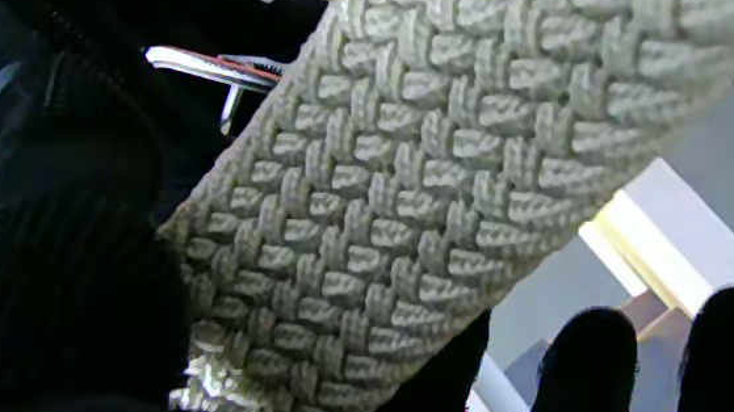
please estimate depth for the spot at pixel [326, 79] ~83 millimeters
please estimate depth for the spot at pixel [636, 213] ~414 millimeters
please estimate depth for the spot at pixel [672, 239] ~404 millimeters
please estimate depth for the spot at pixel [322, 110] ~84 millimeters
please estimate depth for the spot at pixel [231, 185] ~91 millimeters
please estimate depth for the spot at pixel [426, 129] ~80 millimeters
